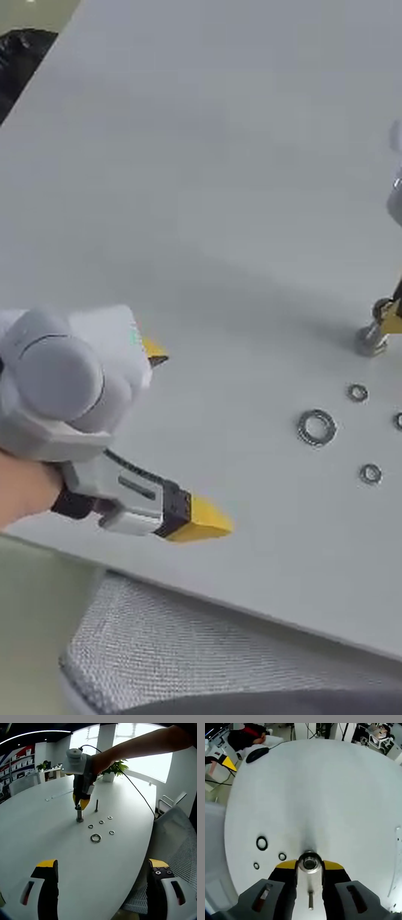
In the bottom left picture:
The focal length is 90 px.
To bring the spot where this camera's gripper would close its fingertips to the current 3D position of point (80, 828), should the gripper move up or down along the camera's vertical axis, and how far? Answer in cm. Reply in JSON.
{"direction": "up", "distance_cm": 3.5}

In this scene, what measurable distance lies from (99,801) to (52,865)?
439mm

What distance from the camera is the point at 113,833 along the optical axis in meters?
0.305

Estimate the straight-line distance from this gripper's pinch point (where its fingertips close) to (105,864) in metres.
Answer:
0.112

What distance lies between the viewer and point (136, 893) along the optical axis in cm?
14.3

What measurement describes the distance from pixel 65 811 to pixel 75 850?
0.214 meters

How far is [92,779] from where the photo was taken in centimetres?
24.1

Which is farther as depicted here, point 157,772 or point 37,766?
point 37,766

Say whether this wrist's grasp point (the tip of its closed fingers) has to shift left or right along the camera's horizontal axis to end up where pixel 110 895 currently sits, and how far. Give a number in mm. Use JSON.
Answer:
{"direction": "right", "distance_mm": 22}

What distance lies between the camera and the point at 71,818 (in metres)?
0.351

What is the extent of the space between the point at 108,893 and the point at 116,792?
64.2cm

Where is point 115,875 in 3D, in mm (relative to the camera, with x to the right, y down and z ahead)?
(43, 138, 188)

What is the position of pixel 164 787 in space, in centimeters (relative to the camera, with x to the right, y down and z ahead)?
(182.8, -95.5, 175.0)

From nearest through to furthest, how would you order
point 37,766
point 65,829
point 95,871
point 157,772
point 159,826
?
point 95,871 → point 65,829 → point 159,826 → point 157,772 → point 37,766

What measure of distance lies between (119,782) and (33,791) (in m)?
0.985

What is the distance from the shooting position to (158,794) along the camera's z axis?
196.0cm

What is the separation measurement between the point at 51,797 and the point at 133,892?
0.642m

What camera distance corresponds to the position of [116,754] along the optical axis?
200 millimetres

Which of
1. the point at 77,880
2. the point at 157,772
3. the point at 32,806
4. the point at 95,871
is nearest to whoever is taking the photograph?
the point at 77,880

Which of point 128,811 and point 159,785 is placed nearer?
point 128,811

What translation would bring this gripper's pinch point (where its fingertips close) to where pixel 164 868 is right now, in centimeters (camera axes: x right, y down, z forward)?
(6.9, -0.8, -4.6)

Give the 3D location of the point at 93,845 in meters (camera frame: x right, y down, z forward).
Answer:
(-0.015, 0.073, 0.260)

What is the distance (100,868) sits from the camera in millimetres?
202

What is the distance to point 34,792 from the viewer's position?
1.943ft

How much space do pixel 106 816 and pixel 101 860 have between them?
0.208 m

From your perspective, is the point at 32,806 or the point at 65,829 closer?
the point at 65,829

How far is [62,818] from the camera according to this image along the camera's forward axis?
34.8cm
